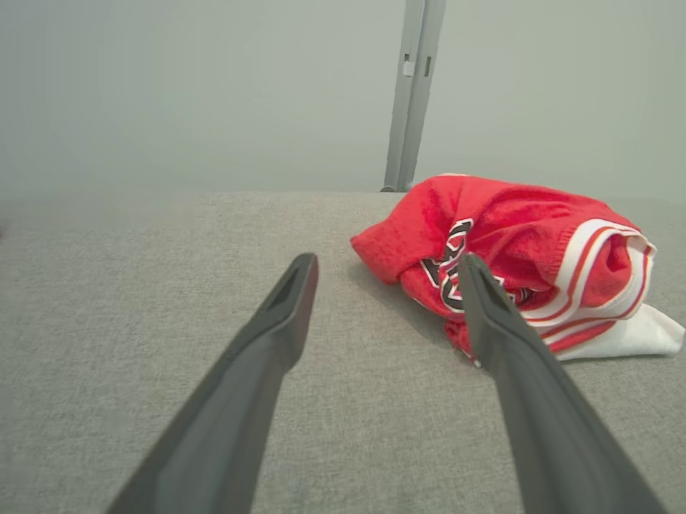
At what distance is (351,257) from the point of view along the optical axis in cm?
29.5

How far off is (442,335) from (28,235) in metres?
0.34

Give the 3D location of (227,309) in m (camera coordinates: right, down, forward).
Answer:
(-0.075, 0.034, 0.239)

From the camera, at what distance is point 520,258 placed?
20.4 cm

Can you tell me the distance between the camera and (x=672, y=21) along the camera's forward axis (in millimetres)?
562

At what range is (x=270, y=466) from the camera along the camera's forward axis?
0.17 metres

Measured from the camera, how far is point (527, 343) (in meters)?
0.07

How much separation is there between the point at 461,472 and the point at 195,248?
245 mm

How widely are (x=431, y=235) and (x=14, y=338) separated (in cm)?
26.0

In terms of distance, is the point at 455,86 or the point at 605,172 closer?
the point at 455,86

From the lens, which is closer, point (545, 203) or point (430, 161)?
point (545, 203)

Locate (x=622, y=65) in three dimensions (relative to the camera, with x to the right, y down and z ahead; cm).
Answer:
(54.4, -37.6, 60.5)

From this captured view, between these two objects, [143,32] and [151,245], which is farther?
[143,32]

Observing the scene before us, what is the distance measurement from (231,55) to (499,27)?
448 millimetres

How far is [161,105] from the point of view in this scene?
23.14 inches

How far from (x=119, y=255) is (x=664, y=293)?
461 millimetres

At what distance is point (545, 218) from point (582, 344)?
84mm

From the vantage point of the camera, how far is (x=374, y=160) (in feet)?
2.34

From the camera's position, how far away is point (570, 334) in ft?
0.67

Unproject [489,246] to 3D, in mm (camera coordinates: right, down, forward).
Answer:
(93, -7, 214)

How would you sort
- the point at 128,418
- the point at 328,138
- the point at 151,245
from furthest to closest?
1. the point at 328,138
2. the point at 151,245
3. the point at 128,418

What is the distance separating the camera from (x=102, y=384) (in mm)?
193

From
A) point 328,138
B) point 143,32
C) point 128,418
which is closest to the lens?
point 128,418
